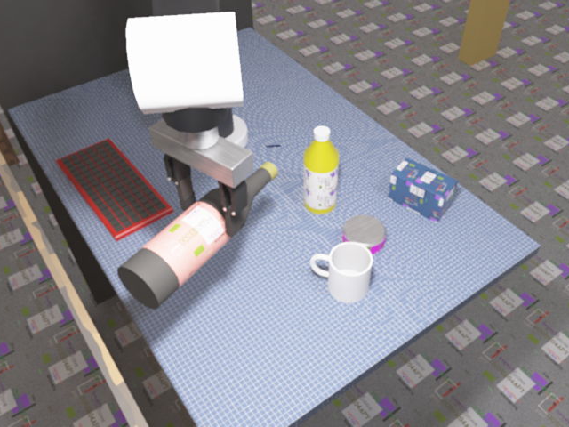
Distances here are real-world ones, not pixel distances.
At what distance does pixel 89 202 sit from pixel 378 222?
1.982ft

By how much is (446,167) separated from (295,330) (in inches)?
70.08

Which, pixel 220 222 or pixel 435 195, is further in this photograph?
pixel 435 195

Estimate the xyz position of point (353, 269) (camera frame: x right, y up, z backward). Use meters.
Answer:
(0.131, -0.106, -1.040)

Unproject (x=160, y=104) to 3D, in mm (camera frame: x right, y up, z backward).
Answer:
(-139, 122, -626)

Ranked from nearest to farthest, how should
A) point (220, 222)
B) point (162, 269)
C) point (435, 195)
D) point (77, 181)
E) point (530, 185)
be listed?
1. point (162, 269)
2. point (220, 222)
3. point (435, 195)
4. point (77, 181)
5. point (530, 185)

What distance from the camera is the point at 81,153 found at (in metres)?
1.283

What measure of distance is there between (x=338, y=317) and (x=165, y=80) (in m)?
0.548

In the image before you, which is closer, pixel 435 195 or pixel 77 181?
pixel 435 195

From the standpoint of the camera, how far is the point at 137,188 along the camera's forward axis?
1.198 m

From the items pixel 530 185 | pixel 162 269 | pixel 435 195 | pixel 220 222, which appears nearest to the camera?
pixel 162 269

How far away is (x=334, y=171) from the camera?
1.081 m

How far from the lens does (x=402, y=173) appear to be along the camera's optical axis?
1.124 m

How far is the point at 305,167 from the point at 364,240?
185mm

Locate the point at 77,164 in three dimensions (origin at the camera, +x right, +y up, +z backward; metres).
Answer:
(-0.463, 0.111, -1.257)

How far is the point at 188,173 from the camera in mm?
808

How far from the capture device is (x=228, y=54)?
23.55 inches

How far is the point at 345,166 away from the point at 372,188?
0.297ft

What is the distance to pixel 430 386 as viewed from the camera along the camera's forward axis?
1.795 meters

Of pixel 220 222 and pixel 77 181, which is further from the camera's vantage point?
pixel 77 181

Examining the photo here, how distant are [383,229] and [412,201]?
4.40 inches

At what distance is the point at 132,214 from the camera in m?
1.144

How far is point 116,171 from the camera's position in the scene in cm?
123.7
